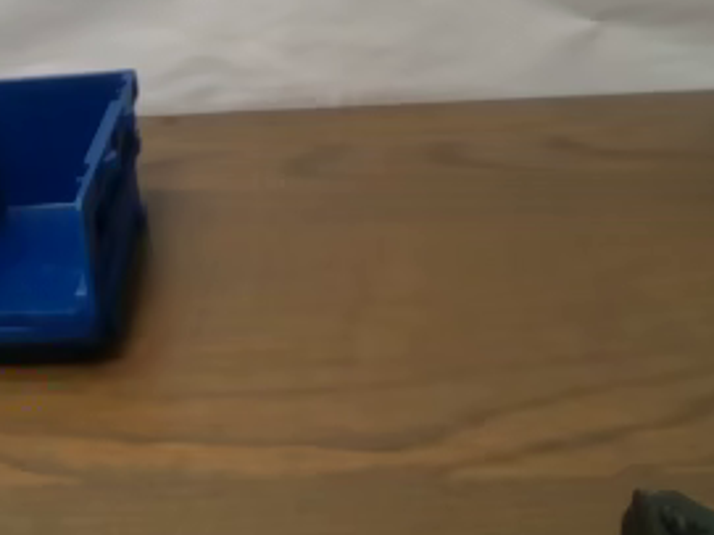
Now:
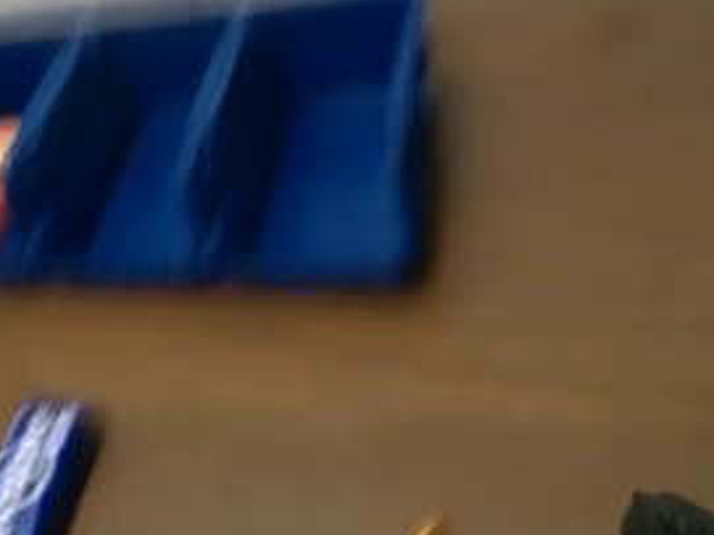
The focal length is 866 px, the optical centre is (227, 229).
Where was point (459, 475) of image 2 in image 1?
[129, 529]
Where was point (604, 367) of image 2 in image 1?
[284, 423]
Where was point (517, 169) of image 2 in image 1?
[216, 264]
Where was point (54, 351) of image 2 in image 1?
out of view
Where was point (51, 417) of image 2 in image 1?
out of view
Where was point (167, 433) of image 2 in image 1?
out of view
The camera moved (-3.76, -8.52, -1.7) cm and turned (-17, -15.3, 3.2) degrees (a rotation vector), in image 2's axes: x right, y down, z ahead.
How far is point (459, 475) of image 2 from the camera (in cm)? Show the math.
Same point in image 1: (129, 529)
Lens distortion: small
With the camera's turn undone = (129, 529) rotated by (17, 15.3, -3.2) degrees = (371, 259)
Disparity in y = 259 − 475 = -216 px
Pixels from centre = 259 − 229 = 30 px
Depth = (focal length × move down − pixels from centre × move ahead) / disparity = (866 × (-8.52) − 30 × (-1.7)) / (-216) = (-7378.32 − (-51)) / (-216) = -7327.32 / (-216) = 33.9 cm
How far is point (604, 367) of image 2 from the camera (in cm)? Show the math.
Same point in image 1: (284, 423)
Lens distortion: small
With the camera's turn undone = (284, 423) rotated by (17, 15.3, -3.2) degrees = (528, 155)
Disparity in y = 155 − 367 = -212 px
Pixels from centre = 155 − 229 = -74 px
Depth = (focal length × move down − pixels from centre × move ahead) / disparity = (866 × (-8.52) − (-74) × (-1.7)) / (-212) = (-7378.32 − 125.8) / (-212) = -7504.12 / (-212) = 35.4 cm
